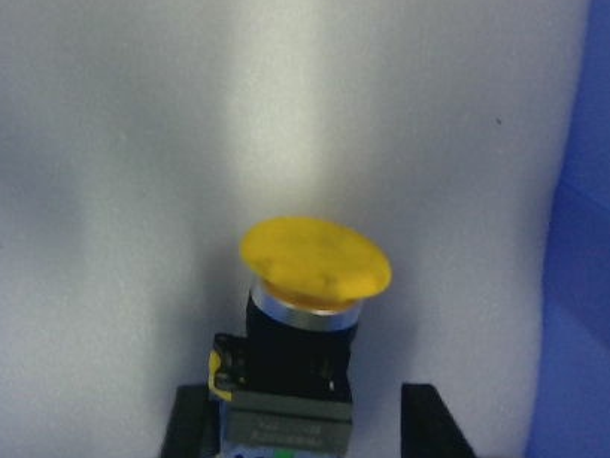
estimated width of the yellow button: 40 millimetres
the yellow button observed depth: 174 millimetres
